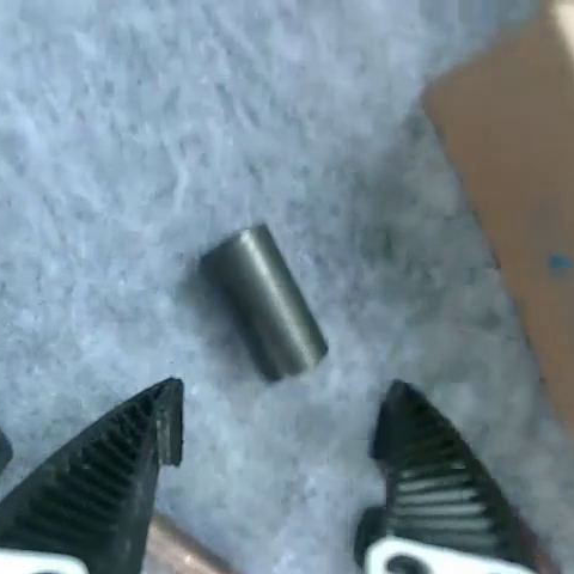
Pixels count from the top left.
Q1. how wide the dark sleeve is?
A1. Around 1.7 cm across.

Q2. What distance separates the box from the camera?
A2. That's 10.8 cm.

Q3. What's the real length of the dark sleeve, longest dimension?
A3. It measures roughly 3.5 cm.

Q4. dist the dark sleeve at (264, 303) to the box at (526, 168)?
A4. 6.0 cm or so.

